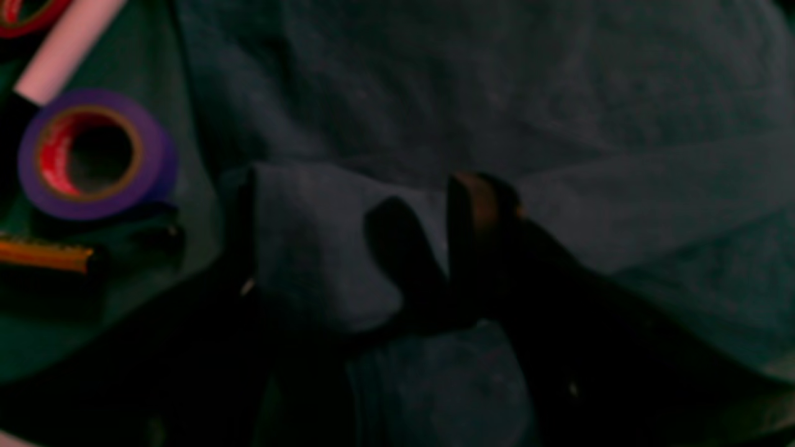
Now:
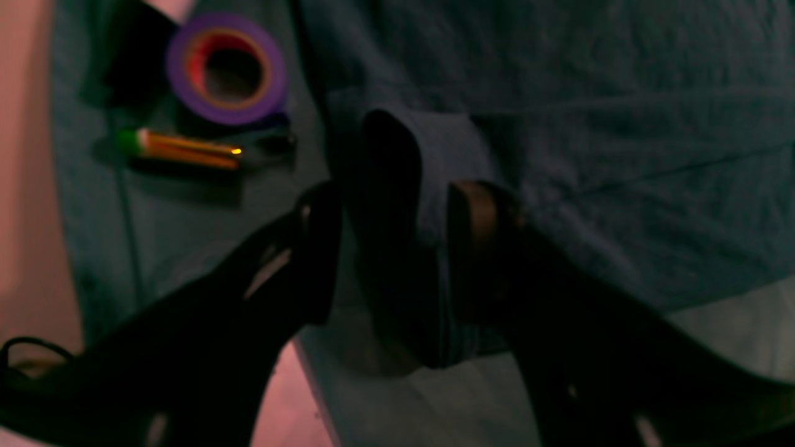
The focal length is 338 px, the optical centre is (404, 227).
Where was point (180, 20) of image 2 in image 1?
[42, 101]
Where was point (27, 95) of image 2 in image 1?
out of view
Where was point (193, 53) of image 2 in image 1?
[49, 138]
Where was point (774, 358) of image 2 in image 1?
out of view
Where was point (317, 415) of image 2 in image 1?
out of view
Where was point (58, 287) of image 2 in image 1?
out of view
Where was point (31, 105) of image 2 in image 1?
out of view
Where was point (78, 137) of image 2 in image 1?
out of view
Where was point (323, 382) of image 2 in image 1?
out of view
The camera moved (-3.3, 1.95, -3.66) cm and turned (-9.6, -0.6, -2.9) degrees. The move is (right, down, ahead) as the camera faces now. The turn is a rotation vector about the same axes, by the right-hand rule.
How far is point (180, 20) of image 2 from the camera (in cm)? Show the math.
In image 1: (42, 101)
Lens distortion: too large to triangulate
Depth by eye ≈ 15.5 cm
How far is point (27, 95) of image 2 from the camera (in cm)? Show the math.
In image 1: out of view, so can't triangulate
Depth by eye ≈ 15.3 cm
